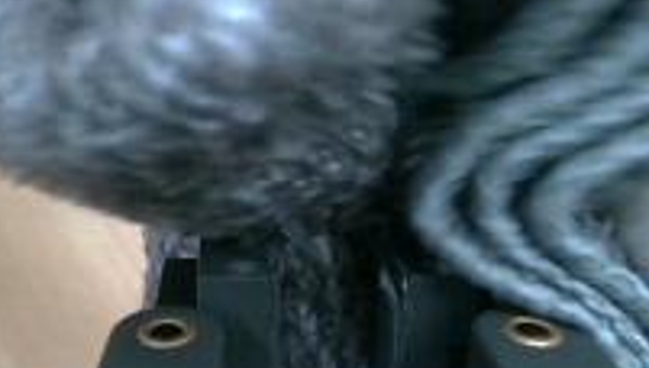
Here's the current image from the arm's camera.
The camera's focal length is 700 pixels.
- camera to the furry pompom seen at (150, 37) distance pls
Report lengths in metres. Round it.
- About 0.06 metres.
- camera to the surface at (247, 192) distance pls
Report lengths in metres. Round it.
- About 0.08 metres.
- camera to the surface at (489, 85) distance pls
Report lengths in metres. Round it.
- About 0.08 metres.
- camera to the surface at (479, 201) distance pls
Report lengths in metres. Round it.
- About 0.08 metres.
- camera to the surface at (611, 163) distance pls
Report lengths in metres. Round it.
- About 0.08 metres.
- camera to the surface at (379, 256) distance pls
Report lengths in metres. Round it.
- About 0.09 metres.
